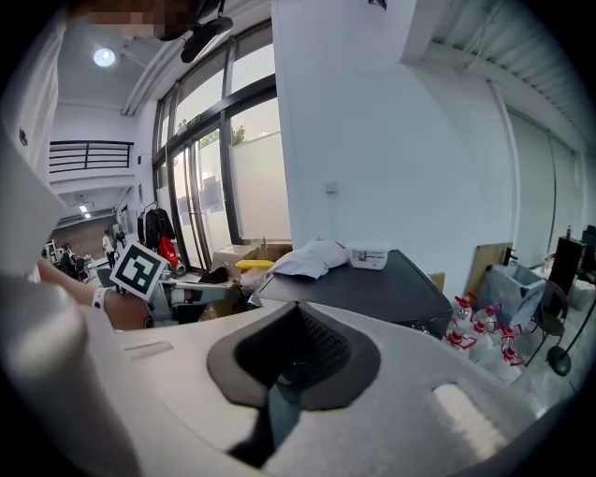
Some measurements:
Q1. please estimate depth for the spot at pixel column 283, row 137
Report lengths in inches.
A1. ~40.5 inches.

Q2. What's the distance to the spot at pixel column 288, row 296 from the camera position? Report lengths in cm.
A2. ~42.2 centimeters.

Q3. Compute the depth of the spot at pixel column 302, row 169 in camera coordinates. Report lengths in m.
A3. ~1.062 meters.

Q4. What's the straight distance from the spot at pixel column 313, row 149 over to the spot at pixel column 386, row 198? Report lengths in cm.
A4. ~66.9 centimeters.

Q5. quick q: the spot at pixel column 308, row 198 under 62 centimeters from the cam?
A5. No.

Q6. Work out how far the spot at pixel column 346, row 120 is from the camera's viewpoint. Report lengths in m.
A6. ~0.853 meters.

